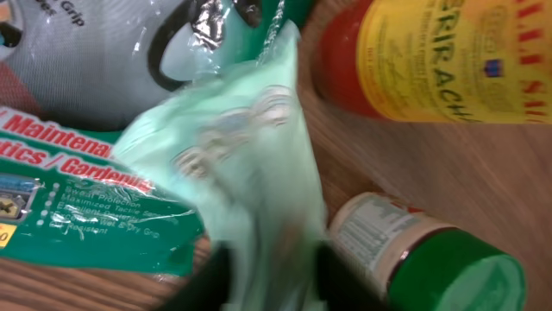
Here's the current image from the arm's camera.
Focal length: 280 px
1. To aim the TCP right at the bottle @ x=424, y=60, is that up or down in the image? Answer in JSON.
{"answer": "up"}
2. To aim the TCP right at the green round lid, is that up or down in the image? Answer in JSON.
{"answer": "down"}
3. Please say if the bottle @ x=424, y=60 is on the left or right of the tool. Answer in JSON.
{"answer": "right"}
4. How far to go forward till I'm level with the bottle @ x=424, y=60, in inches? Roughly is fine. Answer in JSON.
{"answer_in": 1}
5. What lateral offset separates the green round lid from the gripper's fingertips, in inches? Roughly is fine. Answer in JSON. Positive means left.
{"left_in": -3}
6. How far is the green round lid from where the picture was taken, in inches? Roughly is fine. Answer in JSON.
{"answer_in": 5}
